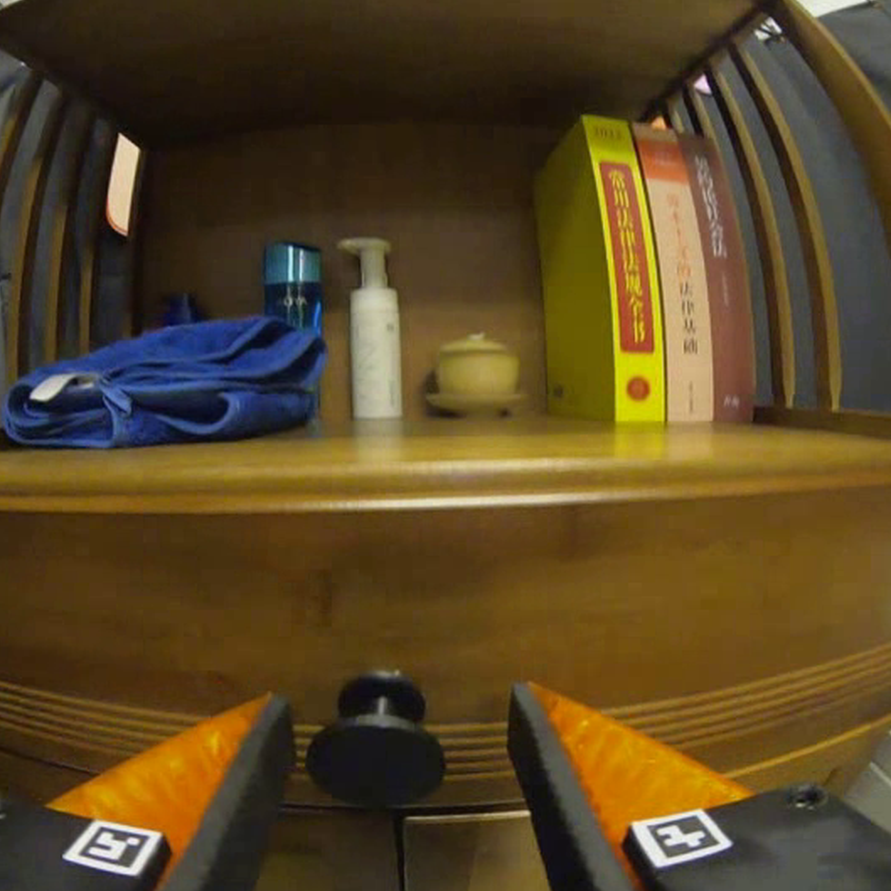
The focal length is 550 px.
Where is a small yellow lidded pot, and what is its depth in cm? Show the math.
Pixel: (475, 369)
Endpoints: (430, 375), (519, 375)
Size in the image = 519 - 430 = 89 px
True size ≈ 7.6 cm
Distance = focal length · true size / size in the image = 550 · 7.6 / 89 = 47.0 cm
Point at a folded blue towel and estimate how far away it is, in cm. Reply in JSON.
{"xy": [170, 386], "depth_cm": 27.1}
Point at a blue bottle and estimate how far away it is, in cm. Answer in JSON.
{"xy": [293, 285], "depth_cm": 44.7}
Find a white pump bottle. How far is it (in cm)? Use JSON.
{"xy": [373, 336], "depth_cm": 47.0}
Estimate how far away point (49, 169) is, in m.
0.339
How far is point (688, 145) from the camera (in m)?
0.316
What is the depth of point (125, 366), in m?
0.292
